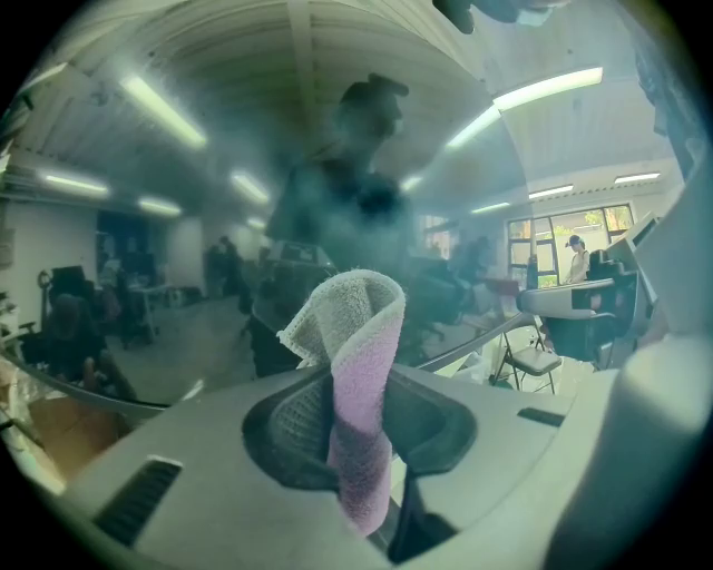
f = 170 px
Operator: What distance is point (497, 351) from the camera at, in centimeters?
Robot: 131.4 centimeters
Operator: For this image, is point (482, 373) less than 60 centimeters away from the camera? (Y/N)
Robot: N
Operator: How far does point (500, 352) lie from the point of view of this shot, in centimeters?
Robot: 128.2 centimeters
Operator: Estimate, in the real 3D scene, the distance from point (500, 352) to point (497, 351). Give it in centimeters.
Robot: 3.6 centimeters
